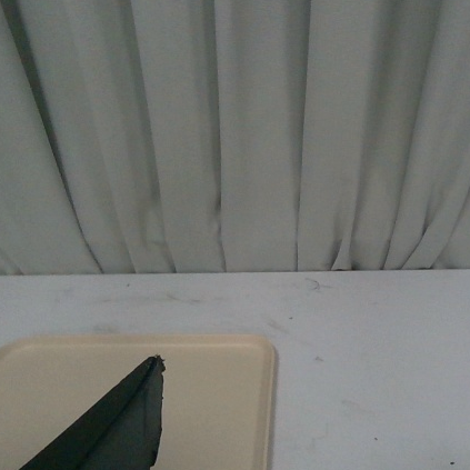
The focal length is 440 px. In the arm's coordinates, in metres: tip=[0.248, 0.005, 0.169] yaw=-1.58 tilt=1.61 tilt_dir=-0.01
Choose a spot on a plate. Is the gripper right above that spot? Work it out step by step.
Plate: pixel (200, 432)
Going straight down, the gripper lands: below the image
Error right in the image ≈ -0.095 m
Error up in the image ≈ 0.200 m
Image right, in the arm's axes = (cos(yaw), sin(yaw)) = (cos(-1.58), sin(-1.58)) = (-0.009, -1.000)
Image up, in the arm's axes = (-sin(yaw), cos(yaw)) = (1.000, -0.009)
Move = error right · image right + error up · image up = -0.095 · (-0.009, -1.000) + 0.200 · (1.000, -0.009) = (0.201, 0.093) m
New position = tip + move = (0.248, 0.005) + (0.201, 0.093) = (0.449, 0.098) m
Distance to move = √(0.201² + 0.093²) = 0.221 m
Lined up (within 0.02 m)? 0.221 ≥ 0.02, so no
